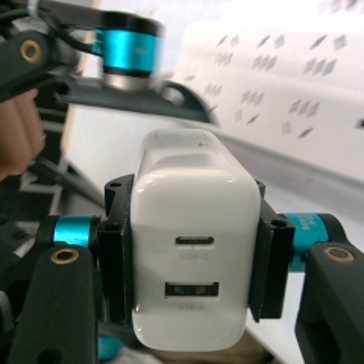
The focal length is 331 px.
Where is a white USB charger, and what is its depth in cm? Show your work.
Position in the image: (194, 251)
Endpoints: (132, 240), (255, 240)
Span in pixels = 255 - 132 = 123 px
Physical span ≈ 3.0 cm
Distance = focal length * physical span / span in pixels = 331 * 3.0 / 123 = 8.1 cm
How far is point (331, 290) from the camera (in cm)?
6.0
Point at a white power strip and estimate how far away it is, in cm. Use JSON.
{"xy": [311, 97], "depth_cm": 19.6}
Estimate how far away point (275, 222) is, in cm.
8.0
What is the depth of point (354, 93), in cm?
17.6
